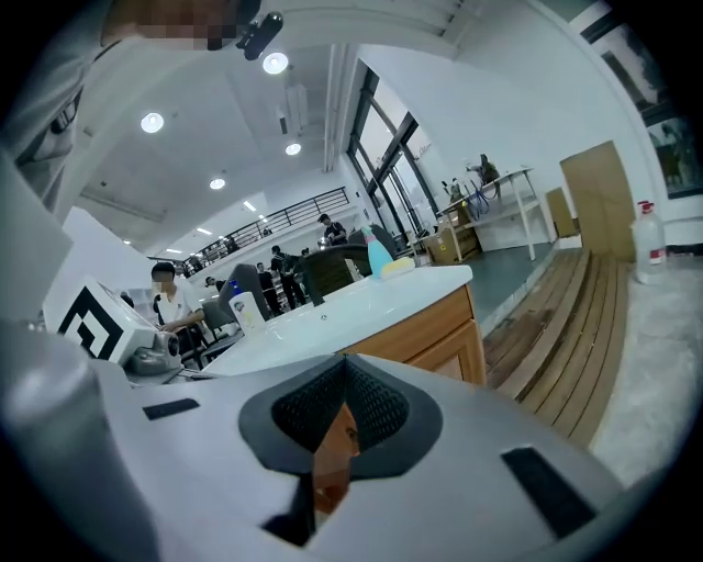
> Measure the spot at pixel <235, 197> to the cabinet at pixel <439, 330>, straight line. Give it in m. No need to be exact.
6.9
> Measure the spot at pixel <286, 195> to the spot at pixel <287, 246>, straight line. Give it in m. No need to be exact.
1.9
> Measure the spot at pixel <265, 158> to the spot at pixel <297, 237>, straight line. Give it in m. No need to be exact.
3.0
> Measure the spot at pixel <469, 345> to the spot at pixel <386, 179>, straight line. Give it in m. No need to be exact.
4.9
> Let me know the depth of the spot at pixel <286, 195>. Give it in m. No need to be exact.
5.7
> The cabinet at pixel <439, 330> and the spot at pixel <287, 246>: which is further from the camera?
spot at pixel <287, 246>
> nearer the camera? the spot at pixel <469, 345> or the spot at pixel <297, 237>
spot at pixel <469, 345>
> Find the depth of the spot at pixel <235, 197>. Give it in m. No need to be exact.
4.9
